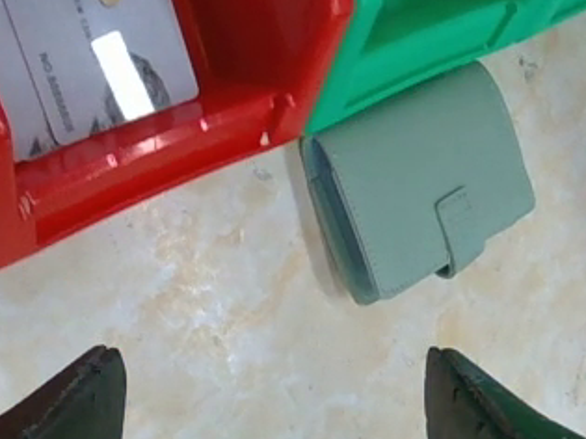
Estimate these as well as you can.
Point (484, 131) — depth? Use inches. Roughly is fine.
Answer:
14 in
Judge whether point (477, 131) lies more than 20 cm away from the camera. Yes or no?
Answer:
yes
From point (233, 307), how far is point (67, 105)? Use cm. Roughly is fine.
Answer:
11 cm
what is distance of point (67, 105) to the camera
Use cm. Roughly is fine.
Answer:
25 cm
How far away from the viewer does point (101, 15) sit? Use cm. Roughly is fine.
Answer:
26 cm
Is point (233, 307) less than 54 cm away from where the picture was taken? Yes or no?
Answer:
yes
